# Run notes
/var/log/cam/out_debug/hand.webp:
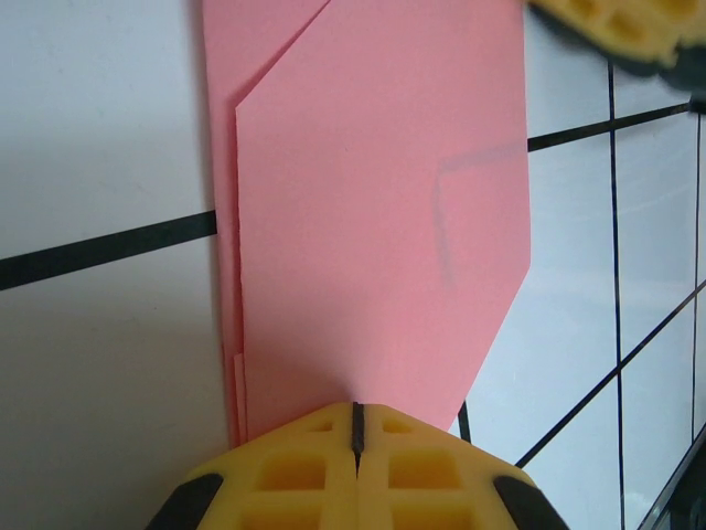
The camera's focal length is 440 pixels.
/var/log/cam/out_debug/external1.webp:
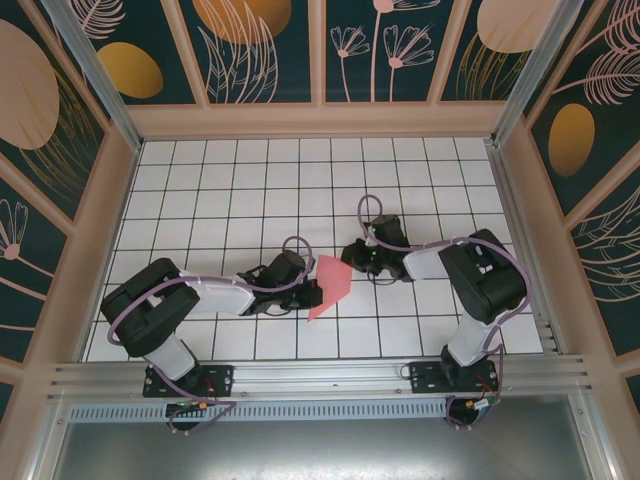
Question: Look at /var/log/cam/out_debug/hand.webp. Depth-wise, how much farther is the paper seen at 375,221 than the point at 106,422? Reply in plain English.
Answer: Behind the point at 106,422, at a greater camera distance, sits the paper seen at 375,221, by 0.028 m.

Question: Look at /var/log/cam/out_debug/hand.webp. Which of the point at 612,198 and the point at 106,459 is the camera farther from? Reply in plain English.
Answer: Given the point at 612,198 and the point at 106,459, the farther one from the lens is the point at 612,198.

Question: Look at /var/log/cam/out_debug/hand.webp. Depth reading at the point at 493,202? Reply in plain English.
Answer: The distance from the camera to the point at 493,202 is 0.118 m.

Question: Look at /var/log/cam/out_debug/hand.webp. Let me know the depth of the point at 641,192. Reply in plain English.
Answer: The point at 641,192 is at a depth of 0.182 m.

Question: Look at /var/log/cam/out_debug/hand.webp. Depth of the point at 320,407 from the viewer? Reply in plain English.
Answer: The point at 320,407 has a depth from the camera of 0.091 m.

